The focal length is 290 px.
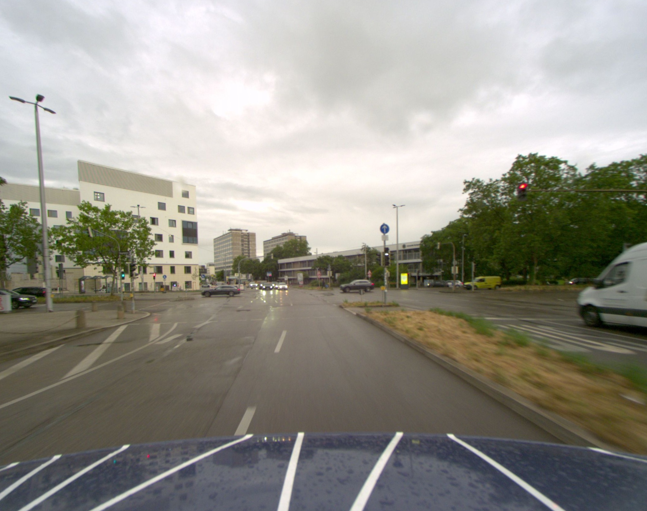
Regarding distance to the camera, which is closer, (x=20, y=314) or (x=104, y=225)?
(x=20, y=314)

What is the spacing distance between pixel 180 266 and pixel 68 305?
47100mm

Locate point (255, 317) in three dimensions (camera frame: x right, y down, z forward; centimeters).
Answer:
(-350, 315, 1424)

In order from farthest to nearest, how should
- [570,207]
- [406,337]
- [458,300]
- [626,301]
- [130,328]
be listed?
[570,207], [458,300], [130,328], [626,301], [406,337]

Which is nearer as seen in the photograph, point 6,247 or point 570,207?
point 6,247

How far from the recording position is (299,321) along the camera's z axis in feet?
40.7

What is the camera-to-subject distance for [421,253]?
76.4 metres

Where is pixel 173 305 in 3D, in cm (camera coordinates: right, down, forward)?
(-1253, 420, 2291)

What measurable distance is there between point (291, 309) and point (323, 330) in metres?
7.92

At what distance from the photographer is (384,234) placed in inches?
697

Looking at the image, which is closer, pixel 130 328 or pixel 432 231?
pixel 130 328

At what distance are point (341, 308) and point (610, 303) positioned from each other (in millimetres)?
11749

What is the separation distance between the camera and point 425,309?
17.6m

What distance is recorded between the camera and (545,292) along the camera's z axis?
33.8 m

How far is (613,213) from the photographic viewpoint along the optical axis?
104ft

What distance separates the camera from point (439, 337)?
785 cm

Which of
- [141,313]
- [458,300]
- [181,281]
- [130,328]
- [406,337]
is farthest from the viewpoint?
[181,281]

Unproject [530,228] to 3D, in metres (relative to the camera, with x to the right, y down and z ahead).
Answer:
(21.11, -2.52, 32.30)

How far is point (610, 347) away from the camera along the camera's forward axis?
30.1 feet

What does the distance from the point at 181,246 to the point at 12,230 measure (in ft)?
143

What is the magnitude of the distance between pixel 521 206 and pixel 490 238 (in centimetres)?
533

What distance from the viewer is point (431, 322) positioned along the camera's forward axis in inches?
416

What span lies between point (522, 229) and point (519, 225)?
2.85 feet
